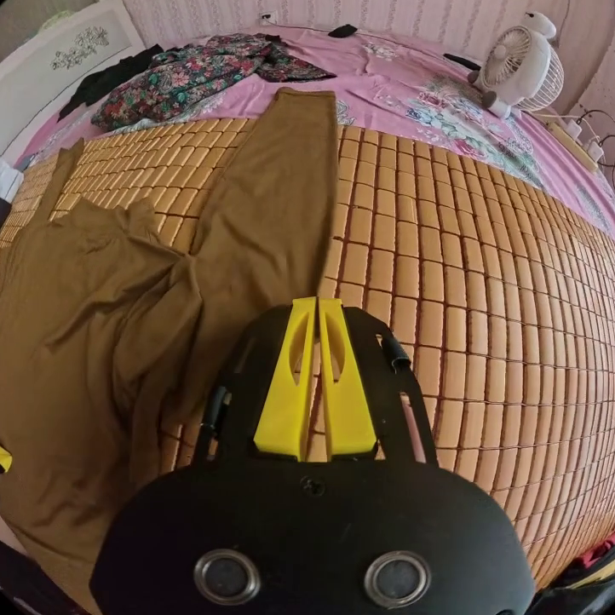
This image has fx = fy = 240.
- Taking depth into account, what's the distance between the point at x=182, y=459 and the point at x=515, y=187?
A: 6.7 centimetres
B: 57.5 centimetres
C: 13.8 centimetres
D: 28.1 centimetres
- B
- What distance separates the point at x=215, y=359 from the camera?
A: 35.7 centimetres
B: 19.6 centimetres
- B
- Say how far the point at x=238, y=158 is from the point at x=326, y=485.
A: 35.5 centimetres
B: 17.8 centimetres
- A
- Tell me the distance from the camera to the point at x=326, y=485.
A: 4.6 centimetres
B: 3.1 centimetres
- A
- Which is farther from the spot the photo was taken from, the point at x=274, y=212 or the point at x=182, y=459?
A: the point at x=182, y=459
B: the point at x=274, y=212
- B
